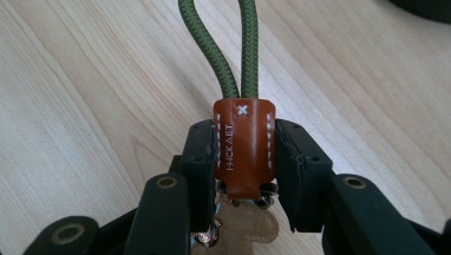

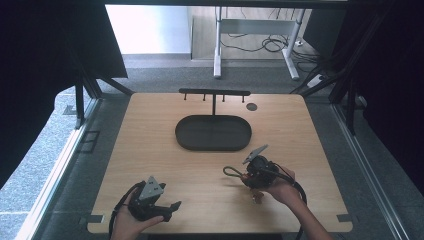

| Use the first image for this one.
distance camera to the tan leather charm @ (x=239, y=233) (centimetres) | 11.5 |
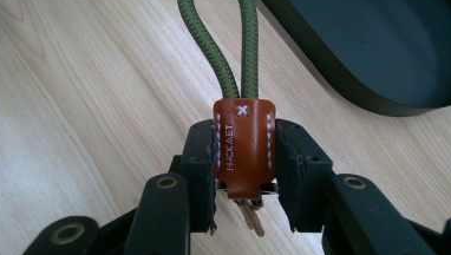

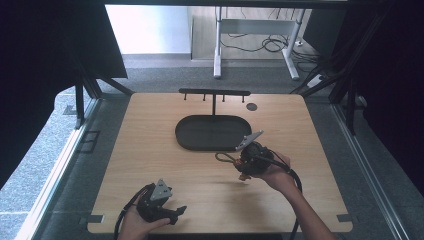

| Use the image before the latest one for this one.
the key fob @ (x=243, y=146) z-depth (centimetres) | 9.3 |
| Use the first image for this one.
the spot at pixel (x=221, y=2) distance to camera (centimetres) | 16.7 |
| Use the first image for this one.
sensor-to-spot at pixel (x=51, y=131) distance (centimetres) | 15.7 |
